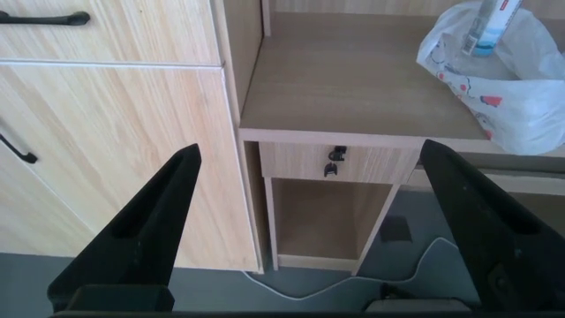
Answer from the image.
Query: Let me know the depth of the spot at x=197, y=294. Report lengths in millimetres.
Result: It's roughly 1005 mm from the lens.
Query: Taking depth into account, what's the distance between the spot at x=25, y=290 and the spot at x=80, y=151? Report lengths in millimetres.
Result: ~853 mm
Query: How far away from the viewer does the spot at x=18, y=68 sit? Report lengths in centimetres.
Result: I'd say 41.3 cm.
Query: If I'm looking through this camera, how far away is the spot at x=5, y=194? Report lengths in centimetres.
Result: The depth is 69.4 cm.
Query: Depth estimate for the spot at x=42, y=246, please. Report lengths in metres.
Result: It's 0.931 m away.
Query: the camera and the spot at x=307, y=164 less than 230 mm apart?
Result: no
